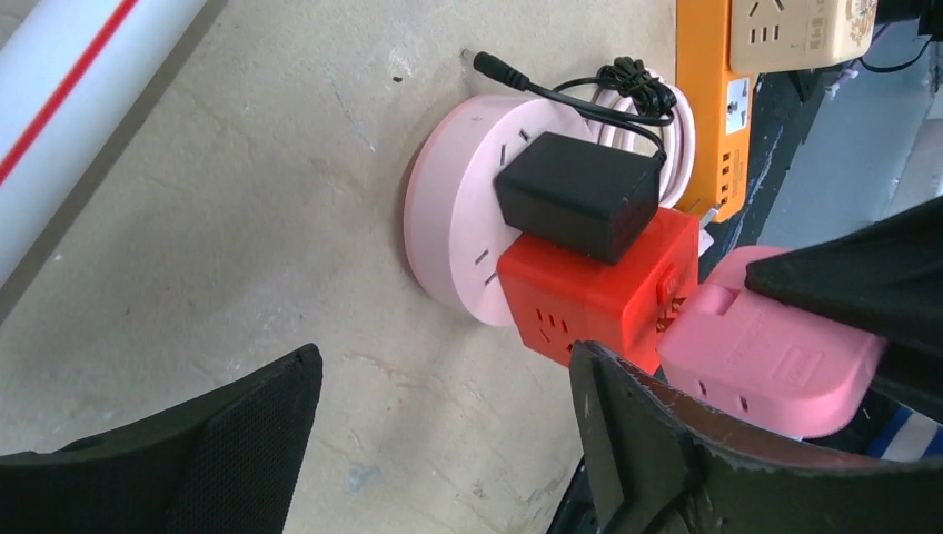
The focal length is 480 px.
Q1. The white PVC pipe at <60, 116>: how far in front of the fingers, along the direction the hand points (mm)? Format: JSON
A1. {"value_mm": 21}

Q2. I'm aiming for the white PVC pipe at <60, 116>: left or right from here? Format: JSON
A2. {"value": "left"}

